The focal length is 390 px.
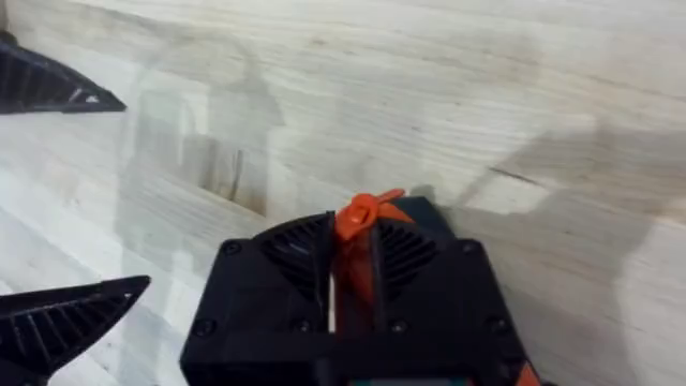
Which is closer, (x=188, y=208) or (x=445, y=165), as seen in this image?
(x=445, y=165)

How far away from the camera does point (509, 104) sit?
0.246m

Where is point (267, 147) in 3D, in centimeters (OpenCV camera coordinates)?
(-6.7, -3.3, 32.6)

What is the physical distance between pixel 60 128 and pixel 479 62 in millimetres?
464

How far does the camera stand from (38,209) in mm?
472

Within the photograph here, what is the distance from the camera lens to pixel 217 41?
35.2cm

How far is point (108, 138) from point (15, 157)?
18.5 cm

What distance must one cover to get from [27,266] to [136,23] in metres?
0.331

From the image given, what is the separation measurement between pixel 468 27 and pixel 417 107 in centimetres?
6.1

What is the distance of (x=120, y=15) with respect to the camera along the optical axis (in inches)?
16.18

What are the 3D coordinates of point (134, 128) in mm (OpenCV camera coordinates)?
(-217, -60, 398)

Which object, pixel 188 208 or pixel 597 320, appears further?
pixel 188 208

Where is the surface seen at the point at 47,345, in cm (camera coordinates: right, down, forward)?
(-15.1, 8.0, 19.7)

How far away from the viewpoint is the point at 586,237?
8.93 inches

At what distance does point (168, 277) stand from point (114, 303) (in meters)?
0.170

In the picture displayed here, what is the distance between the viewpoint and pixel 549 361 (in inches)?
9.22

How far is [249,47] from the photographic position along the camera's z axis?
0.336 metres

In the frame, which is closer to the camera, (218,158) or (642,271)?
(642,271)

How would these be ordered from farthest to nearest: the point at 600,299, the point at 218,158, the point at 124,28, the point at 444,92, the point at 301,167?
1. the point at 124,28
2. the point at 218,158
3. the point at 301,167
4. the point at 444,92
5. the point at 600,299

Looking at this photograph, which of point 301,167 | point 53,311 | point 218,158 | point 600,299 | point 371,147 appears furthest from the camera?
point 218,158

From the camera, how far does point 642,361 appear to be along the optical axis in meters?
0.215

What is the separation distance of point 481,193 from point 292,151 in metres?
0.149

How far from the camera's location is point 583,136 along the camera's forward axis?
0.228 metres
